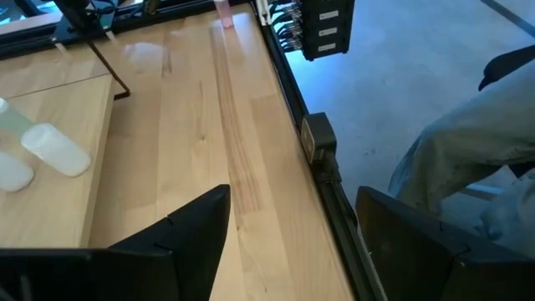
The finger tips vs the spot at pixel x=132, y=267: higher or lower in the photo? higher
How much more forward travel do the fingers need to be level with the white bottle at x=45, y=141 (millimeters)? 167 millimeters
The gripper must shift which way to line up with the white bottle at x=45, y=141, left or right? left
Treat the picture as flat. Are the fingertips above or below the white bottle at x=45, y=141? below
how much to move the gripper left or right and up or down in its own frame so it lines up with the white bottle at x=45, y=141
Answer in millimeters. 244 millimeters left and 29 millimeters down
